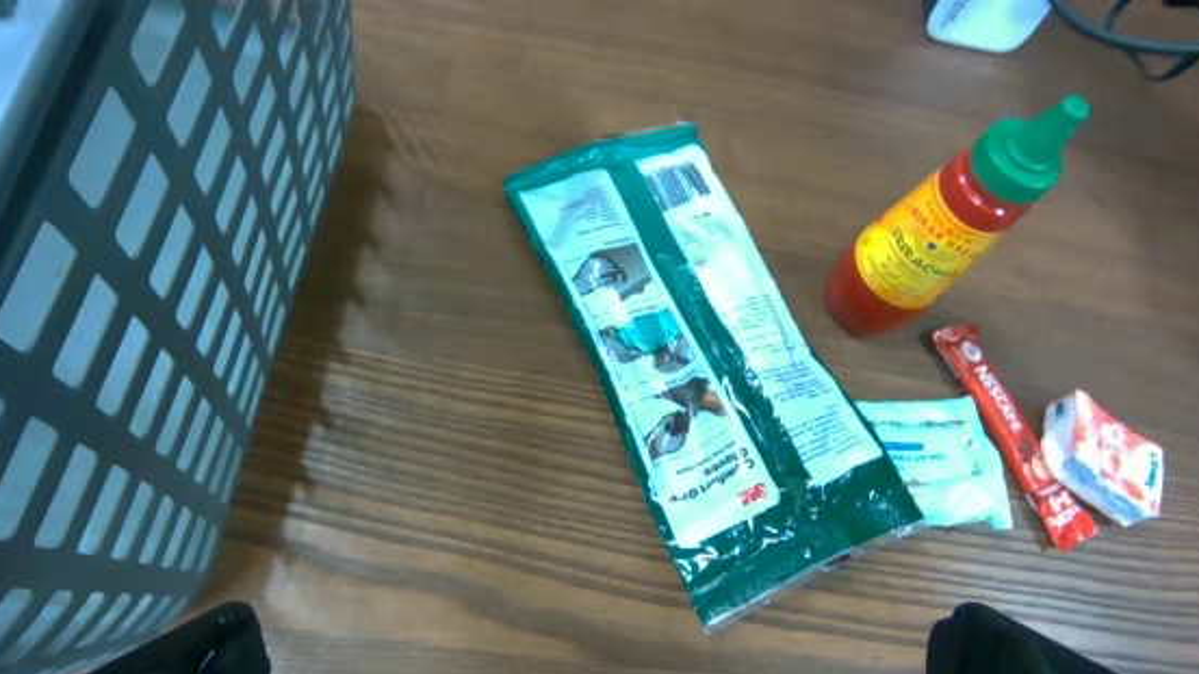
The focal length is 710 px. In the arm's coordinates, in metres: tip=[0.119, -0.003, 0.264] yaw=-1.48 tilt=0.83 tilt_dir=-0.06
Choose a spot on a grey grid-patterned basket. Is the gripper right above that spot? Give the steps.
Grey grid-patterned basket: at (98, 356)
Where the gripper would land: (511, 651)
Error right in the picture ≈ -0.125 m
Error up in the picture ≈ 0.073 m
Picture right, in the arm's axes = (cos(yaw), sin(yaw)) = (cos(-1.48), sin(-1.48)) = (0.091, -0.996)
Picture up, in the arm's axes = (-sin(yaw), cos(yaw)) = (0.996, 0.091)
Move = error right × picture right + error up × picture up = -0.125 × (0.091, -0.996) + 0.073 × (0.996, 0.091) = (0.061, 0.131) m
Target = tip + move = (0.119, -0.003) + (0.061, 0.131) = (0.180, 0.128) m
Distance to move = √(0.061² + 0.131²) = 0.145 m
Lined up (within 0.02 m)? 0.145 ≥ 0.02, so no
